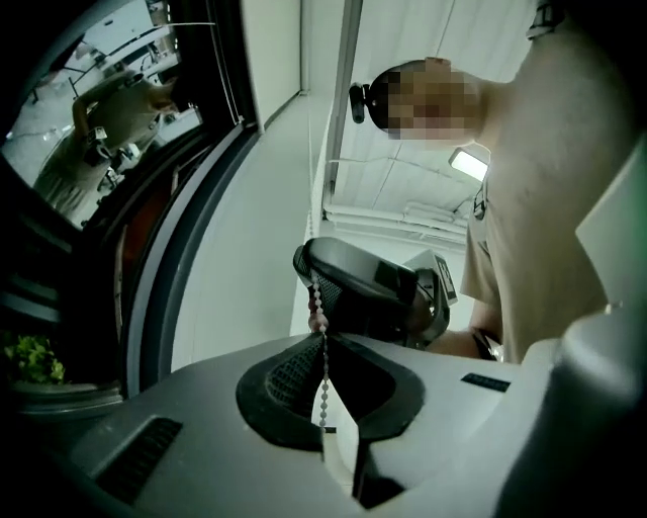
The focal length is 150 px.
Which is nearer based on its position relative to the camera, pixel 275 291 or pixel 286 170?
pixel 275 291

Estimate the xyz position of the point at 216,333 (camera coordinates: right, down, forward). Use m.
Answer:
(-0.189, 0.131, 0.220)

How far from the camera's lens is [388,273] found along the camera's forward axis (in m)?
0.126

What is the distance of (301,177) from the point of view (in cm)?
36.4

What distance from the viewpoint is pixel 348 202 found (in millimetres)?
2126

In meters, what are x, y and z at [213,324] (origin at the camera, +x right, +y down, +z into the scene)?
(-0.198, 0.117, 0.225)

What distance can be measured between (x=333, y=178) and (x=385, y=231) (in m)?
1.033

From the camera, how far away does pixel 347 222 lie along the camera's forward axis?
1.892 metres

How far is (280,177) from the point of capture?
1.193ft

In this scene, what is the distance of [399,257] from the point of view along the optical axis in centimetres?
205.8

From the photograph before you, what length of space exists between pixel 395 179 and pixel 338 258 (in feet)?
6.493

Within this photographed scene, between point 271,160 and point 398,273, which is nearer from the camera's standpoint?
point 398,273

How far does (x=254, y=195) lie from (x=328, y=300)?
0.332 metres

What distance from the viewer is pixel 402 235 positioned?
83.63 inches

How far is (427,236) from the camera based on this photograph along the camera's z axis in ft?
6.886

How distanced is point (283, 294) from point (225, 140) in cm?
45.8

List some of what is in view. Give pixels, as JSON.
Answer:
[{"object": "chain", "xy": [326, 379]}]

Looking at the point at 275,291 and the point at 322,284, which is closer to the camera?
the point at 322,284
